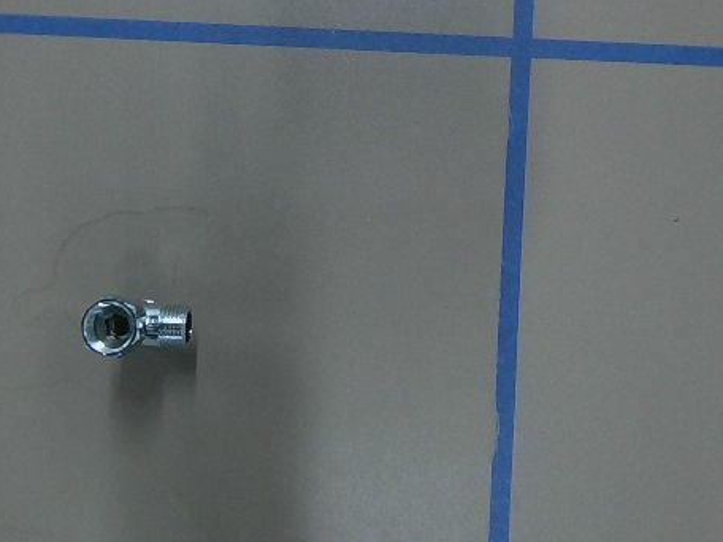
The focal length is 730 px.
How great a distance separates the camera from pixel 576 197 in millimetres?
371

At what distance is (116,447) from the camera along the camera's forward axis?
36.7 centimetres

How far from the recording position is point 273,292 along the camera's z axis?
0.37 m

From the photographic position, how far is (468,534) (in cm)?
37.0

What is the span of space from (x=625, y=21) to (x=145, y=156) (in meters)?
0.25

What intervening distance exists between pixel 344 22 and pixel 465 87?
70 mm

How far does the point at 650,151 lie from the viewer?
0.37 m

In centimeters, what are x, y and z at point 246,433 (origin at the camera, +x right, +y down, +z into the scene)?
(-5.8, 8.1, 36.8)

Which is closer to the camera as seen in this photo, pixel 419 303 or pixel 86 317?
pixel 86 317

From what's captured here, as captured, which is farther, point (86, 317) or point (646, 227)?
point (646, 227)

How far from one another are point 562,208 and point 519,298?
0.166 ft

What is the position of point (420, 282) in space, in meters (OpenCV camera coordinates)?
(0.030, 0.006, 0.370)

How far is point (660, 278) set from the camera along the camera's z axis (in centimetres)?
37.2

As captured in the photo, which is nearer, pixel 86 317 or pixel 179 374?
pixel 86 317

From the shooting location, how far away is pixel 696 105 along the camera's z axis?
37.2 cm

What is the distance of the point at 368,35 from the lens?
1.211 feet

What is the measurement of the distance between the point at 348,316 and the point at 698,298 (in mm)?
177

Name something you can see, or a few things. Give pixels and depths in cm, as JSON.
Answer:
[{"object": "pipe", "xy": [135, 327], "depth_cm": 31.4}]
